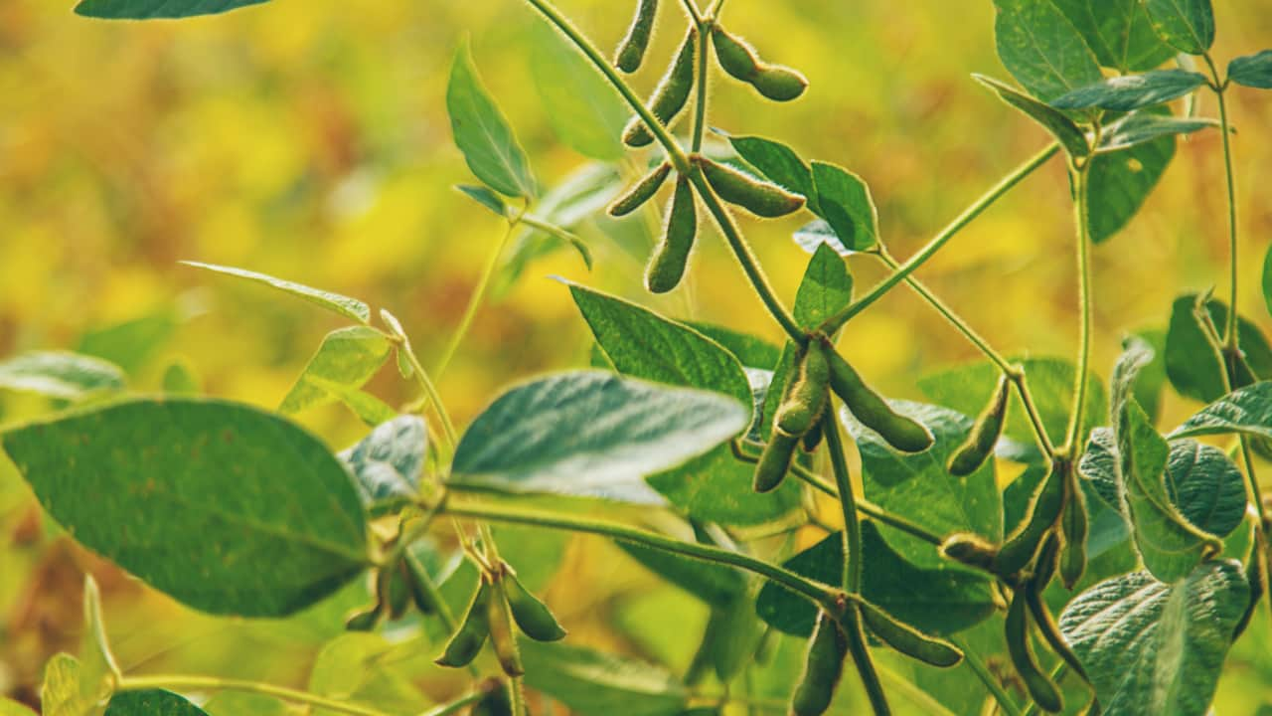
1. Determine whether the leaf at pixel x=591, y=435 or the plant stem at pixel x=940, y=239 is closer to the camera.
The leaf
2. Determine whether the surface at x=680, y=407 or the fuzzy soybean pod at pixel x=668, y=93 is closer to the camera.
The surface at x=680, y=407
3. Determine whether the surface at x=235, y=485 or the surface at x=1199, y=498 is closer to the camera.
The surface at x=235, y=485
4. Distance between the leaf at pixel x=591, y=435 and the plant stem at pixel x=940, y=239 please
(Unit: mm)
~173 mm
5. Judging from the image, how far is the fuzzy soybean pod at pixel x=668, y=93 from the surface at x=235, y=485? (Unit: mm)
~211 mm
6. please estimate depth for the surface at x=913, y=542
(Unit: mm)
~621 mm
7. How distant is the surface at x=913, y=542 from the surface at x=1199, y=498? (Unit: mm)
~102 mm
